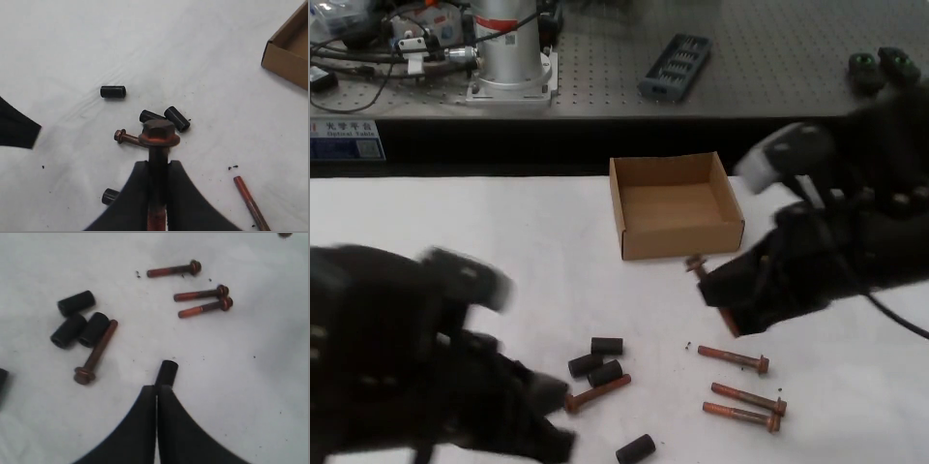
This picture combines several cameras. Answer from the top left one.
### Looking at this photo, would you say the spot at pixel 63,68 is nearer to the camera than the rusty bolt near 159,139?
Nope.

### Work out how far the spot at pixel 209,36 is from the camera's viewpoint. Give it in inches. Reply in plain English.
The spot at pixel 209,36 sits 14 in from the camera.

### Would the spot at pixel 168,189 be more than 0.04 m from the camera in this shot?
Yep.

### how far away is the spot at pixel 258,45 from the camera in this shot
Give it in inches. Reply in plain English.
Along the camera's viewing axis, the spot at pixel 258,45 is 13 in out.

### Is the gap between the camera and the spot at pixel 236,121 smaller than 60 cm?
Yep.

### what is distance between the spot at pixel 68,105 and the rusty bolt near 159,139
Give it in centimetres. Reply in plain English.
The vector from the spot at pixel 68,105 to the rusty bolt near 159,139 has a length of 28 cm.

